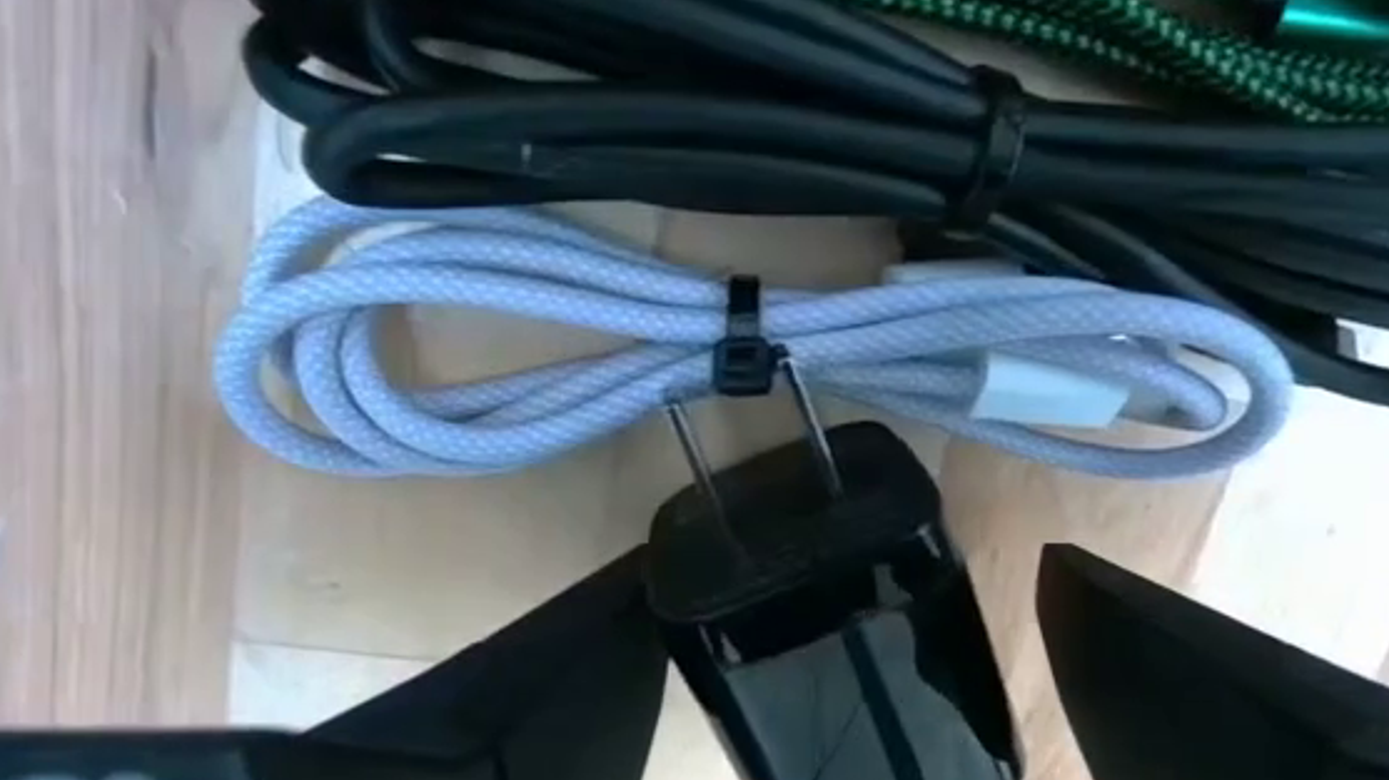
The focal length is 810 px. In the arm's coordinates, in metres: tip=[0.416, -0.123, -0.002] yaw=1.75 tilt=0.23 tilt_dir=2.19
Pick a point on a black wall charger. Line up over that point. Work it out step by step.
Black wall charger: pixel (831, 619)
Spot straight below the gripper: (860, 582)
Offset right in the picture ≈ -0.010 m
Offset up in the picture ≈ 0.008 m, after correcting for the viewing angle (in raw pixels, the point is below the landing spot)
Picture right, in the arm's axes = (cos(yaw), sin(yaw)) = (cos(1.75), sin(1.75)) = (-0.178, 0.984)
Picture up, in the arm's axes = (-sin(yaw), cos(yaw)) = (-0.984, -0.178)
Move = offset right × picture right + offset up × picture up = -0.010 × (-0.178, 0.984) + 0.008 × (-0.984, -0.178) = (-0.006, -0.011) m
Target = tip + move = (0.416, -0.123) + (-0.006, -0.011) = (0.410, -0.134) m
Distance to move = √((-0.006)² + (-0.011)²) = 0.013 m
Lined up before the move (within 0.02 m)? 0.013 < 0.02, so yes
